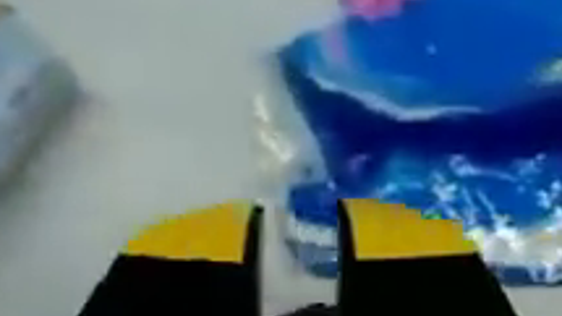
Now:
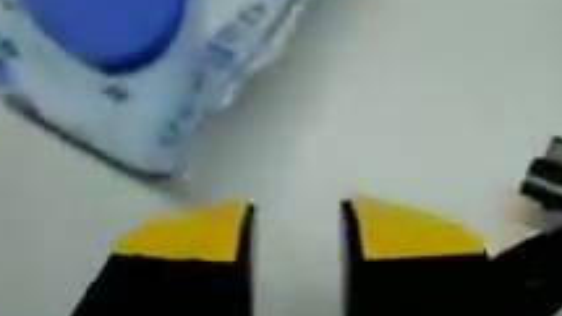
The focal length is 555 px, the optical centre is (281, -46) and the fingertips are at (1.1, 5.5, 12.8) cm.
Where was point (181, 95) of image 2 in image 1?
out of view
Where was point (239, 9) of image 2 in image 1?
out of view
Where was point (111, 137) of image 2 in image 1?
out of view
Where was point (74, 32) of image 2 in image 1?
out of view
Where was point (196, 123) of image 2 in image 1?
out of view
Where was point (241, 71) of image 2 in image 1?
out of view
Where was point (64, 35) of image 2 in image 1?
out of view
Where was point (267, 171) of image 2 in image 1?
[13, 256]
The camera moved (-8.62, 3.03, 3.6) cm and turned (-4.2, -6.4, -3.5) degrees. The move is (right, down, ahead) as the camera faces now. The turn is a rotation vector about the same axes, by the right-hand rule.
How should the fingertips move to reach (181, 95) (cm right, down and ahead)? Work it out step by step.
Same point in image 1: out of view, so can't triangulate
Estimated depth ≈ 17.7 cm
Right of the camera ≈ -3.3 cm
Down from the camera ≈ 4.7 cm
Offset = (right, down, depth) - fingertips = (-3.3, 4.7, 17.7) - (1.1, 5.5, 12.8) = (-4.4, -0.8, 4.9) cm
If I closed now, would that point be between the fingertips? no
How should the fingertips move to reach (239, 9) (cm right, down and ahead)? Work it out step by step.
Same point in image 1: out of view, so can't triangulate
Estimated depth ≈ 18.6 cm
Right of the camera = (x - centre x) × depth / focal length = (239 - 281) × 18.6 / 555 = -1.4 cm
Down from the camera = (y - centre y) × depth / focal length = (9 - (-46)) × 18.6 / 555 = 1.8 cm
Offset = (right, down, depth) - fingertips = (-1.4, 1.8, 18.6) - (1.1, 5.5, 12.8) = (-2.5, -3.7, 5.8) cm
If I closed now, would that point be between the fingertips? no
